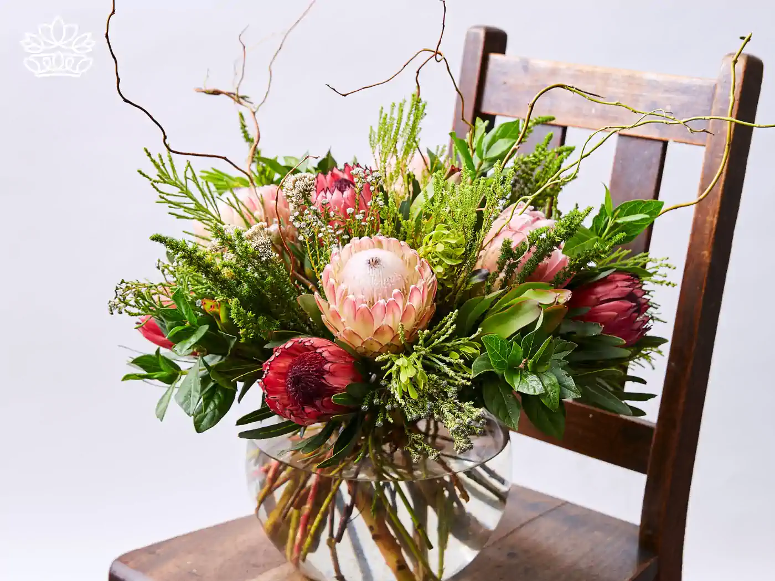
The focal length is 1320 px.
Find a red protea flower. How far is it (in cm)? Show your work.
Position in the image: (307, 379)
Edge pixels: (265, 400), (352, 357)
Apparent size = sqrt((352 - 265)^2 + (400 - 357)^2) = 97 px
Physical size ≈ 8.2 cm
Depth = focal length * physical size / apparent size = 1320 * 8.2 / 97 = 111.6 cm
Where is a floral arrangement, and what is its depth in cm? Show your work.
Position in the image: (393, 289)
Edge pixels: (110, 304), (661, 281)
Apparent size = sqrt((661 - 110)^2 + (304 - 281)^2) = 551 px
Physical size ≈ 48.9 cm
Depth = focal length * physical size / apparent size = 1320 * 48.9 / 551 = 117.1 cm
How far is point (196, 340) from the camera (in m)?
1.143
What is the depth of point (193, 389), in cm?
116.6
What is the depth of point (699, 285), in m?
1.361
